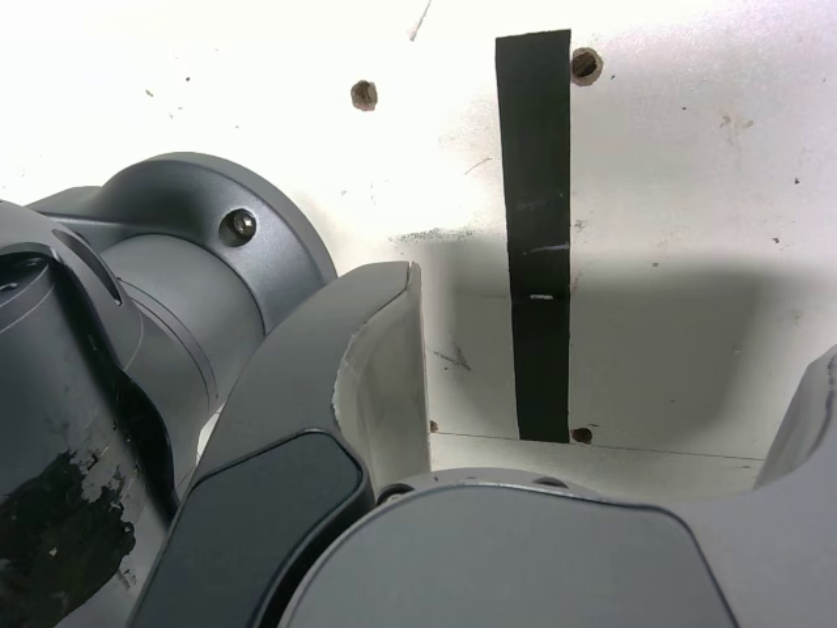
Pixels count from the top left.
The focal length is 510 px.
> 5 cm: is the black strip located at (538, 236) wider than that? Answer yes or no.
No.
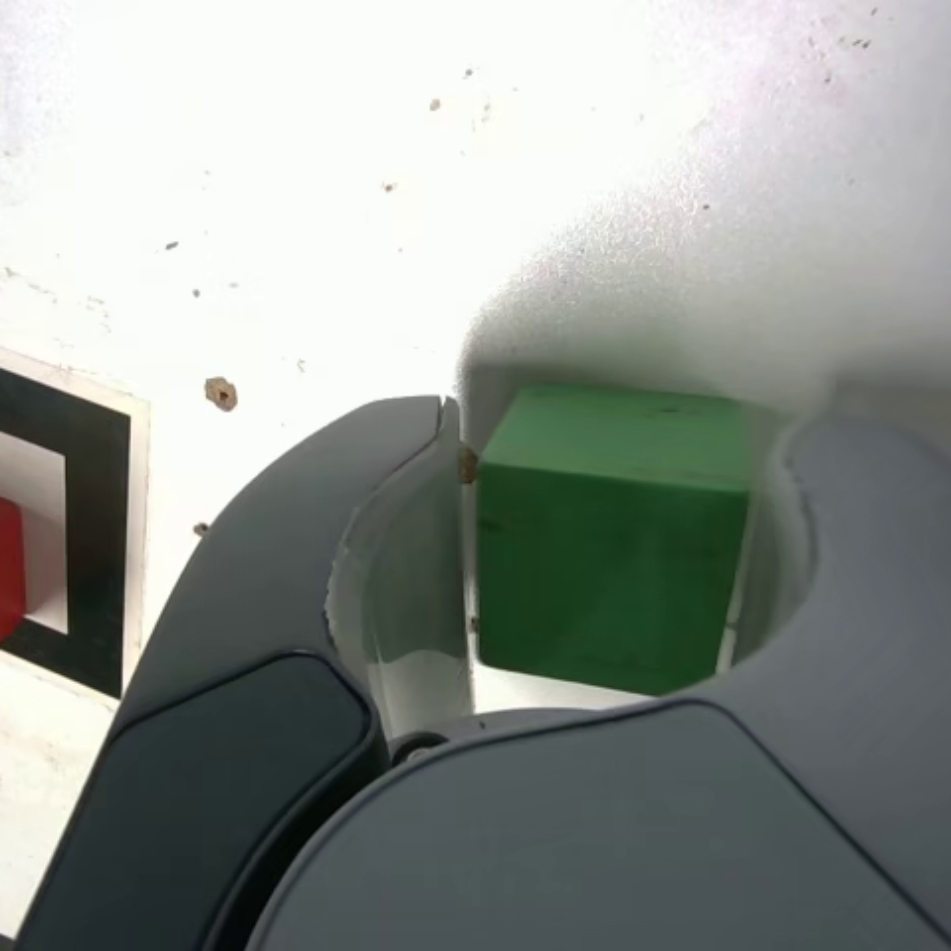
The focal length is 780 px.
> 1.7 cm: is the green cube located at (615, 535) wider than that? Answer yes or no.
Yes.
